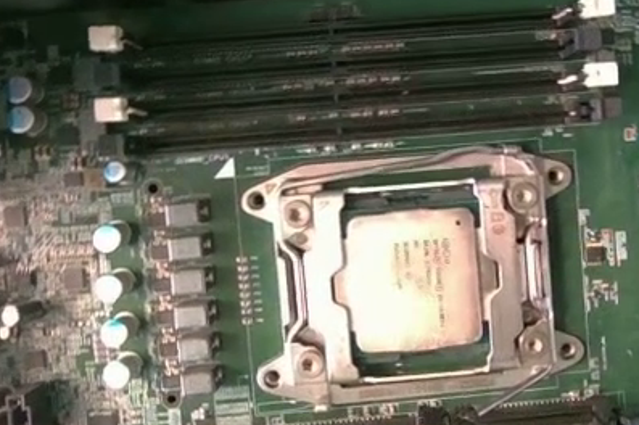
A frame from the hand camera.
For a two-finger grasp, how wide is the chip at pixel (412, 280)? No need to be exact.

4 cm

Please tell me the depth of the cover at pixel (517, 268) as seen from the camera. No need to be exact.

20 cm

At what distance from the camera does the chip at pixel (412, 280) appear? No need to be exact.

19 cm

